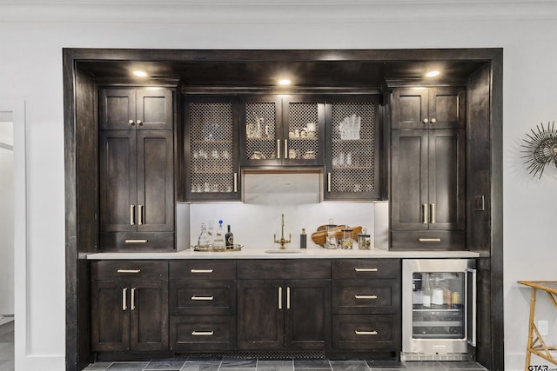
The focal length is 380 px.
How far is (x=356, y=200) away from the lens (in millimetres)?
3555

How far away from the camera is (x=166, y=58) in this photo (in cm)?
290

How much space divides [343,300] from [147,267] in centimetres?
165

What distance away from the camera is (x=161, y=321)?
3.13 m

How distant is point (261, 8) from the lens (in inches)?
114

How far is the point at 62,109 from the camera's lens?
295cm

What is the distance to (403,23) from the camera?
294 centimetres

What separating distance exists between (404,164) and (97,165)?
8.78ft

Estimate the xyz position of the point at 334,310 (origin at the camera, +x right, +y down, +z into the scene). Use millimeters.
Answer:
(465, 1038, 3152)

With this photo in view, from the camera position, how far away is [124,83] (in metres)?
3.32

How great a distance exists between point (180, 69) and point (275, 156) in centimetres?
112

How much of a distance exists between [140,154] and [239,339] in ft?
5.90

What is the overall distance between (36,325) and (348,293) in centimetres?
247

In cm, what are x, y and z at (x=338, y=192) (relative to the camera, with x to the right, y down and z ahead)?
(57, 7, 356)

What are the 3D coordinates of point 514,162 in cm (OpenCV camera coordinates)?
(182, -17, 294)

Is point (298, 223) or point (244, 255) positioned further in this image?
point (298, 223)

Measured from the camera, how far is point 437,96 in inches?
132

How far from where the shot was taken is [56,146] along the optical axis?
2.96 m

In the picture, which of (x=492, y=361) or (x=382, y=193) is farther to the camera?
(x=382, y=193)

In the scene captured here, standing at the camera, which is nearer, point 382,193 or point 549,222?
point 549,222

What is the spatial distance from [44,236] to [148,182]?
887mm
